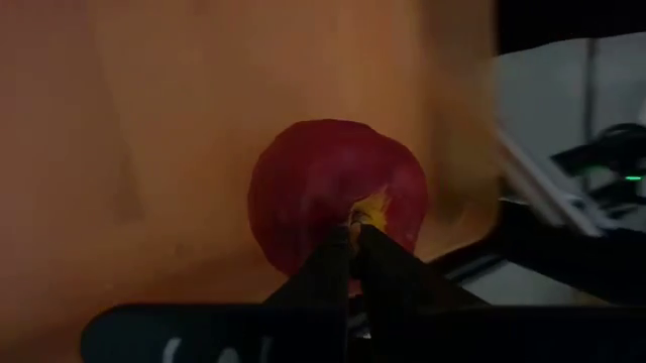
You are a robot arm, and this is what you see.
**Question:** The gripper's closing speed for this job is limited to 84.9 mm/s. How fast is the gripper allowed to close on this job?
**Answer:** At most 84.9 mm/s

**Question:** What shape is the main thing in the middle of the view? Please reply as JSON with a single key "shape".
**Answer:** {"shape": "round"}

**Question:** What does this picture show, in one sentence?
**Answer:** It shows a dark gripper close to a red apple that lies on an orange-brown, wood-like surface.

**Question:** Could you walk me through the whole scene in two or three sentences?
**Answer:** A red apple with a yellow patch around its stem rests on an orange-brown, wood-like surface, with dark gripper parts reaching in from the bottom. On the right, past the edge of that surface, there are blurry dark and pale items and a small green light. The lighting is quite dim.

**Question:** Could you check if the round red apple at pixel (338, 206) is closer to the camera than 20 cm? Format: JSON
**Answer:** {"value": true}

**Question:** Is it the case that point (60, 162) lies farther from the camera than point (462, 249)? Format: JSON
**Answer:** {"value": false}

